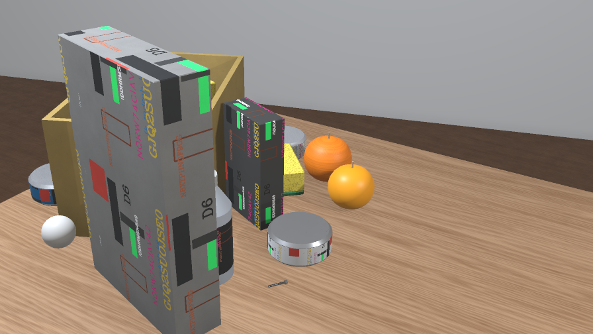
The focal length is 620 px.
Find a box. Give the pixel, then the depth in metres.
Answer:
(147, 174), 0.579 metres

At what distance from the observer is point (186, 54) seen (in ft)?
3.312

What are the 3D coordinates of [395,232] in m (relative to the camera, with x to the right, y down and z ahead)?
(0.139, 0.091, 0.862)

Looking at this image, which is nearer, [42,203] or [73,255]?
[73,255]

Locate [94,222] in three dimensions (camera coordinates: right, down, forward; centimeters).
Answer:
(-23.8, 6.6, 72.5)

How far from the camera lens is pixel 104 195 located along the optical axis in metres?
0.674

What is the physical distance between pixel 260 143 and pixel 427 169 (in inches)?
14.19

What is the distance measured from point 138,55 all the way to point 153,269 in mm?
218

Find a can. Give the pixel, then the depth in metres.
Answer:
(299, 238), 0.780 metres

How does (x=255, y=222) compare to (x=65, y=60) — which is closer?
(x=65, y=60)

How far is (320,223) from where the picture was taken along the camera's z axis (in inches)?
32.01

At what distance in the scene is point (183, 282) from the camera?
24.55 inches

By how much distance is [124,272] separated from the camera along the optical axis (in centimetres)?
70.2

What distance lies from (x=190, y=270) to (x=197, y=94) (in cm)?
18.5

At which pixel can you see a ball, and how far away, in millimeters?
(58, 231), 786 millimeters

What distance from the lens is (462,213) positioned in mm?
912

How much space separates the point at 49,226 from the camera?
788 millimetres

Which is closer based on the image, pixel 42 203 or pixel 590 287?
pixel 590 287

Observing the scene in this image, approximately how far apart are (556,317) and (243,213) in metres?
0.429

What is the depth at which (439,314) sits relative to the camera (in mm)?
712
